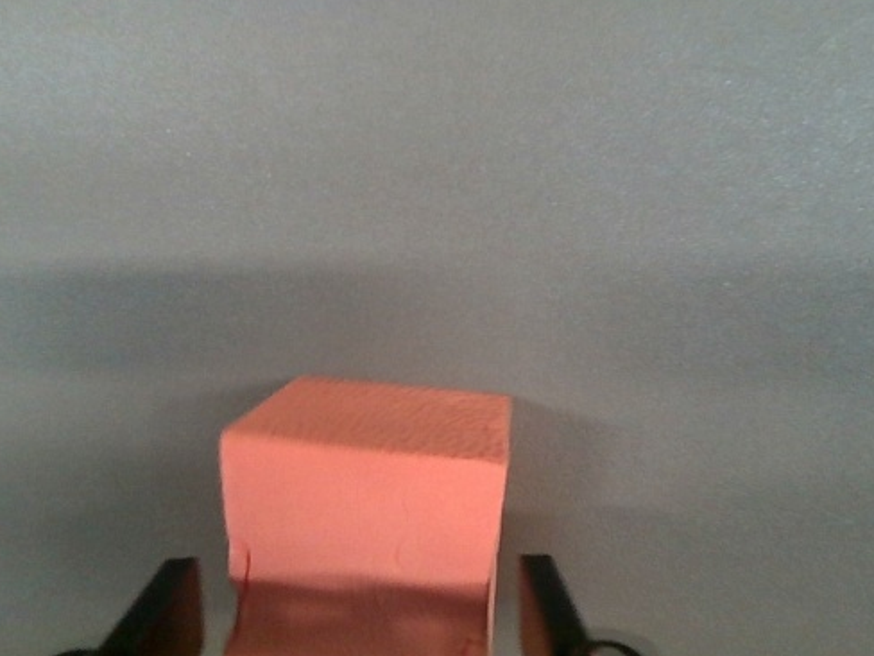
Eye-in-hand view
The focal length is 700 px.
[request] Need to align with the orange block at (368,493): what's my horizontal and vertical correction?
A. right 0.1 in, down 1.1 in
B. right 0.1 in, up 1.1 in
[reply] B
